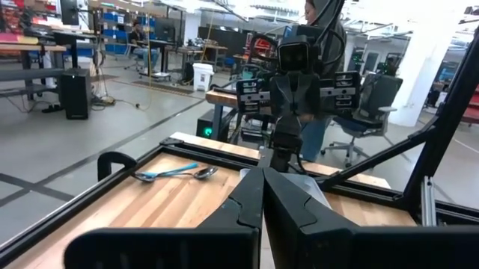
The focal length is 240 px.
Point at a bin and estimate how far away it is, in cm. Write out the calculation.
Position in the image: (203, 69)
Edge pixels: (203, 63), (203, 90)
Size in the image = 90 − 63 = 27 px
True size ≈ 55.1 cm
Distance = focal length × true size ÷ size in the image = 240 × 55.1 ÷ 27 = 489.8 cm
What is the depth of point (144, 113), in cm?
382.2
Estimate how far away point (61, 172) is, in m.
2.094
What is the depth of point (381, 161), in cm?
62.8
